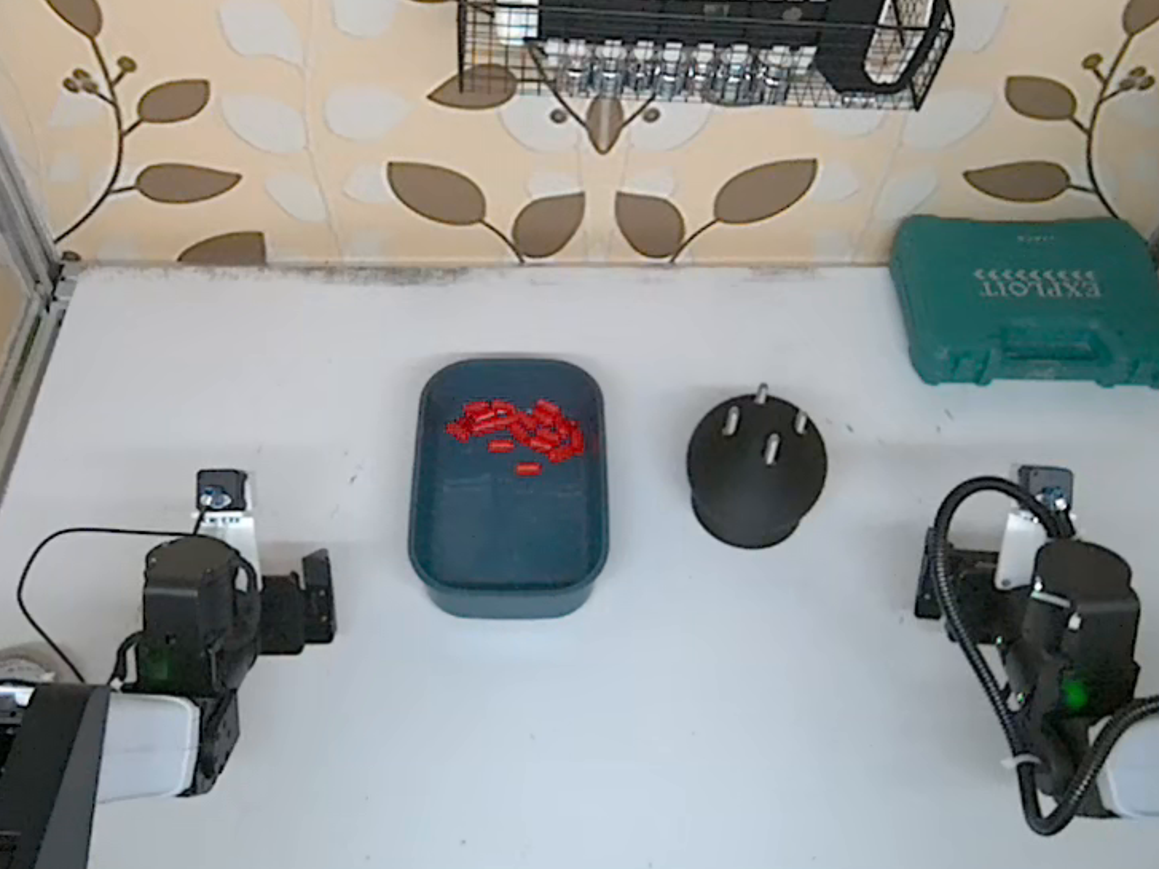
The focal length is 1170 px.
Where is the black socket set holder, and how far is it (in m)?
(740, 26), 0.860 m
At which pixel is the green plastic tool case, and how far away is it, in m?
(1068, 298), 1.137 m
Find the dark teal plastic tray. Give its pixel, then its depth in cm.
(475, 539), 113.7 cm
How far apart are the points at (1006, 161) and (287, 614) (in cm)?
81.3
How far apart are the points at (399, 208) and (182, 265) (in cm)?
24.6
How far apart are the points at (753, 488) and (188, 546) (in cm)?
45.6
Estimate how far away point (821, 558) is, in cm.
100.4
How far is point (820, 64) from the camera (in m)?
0.88
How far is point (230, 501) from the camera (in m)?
0.84
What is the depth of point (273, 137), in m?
1.15
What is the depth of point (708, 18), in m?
0.86
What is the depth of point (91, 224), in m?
1.23
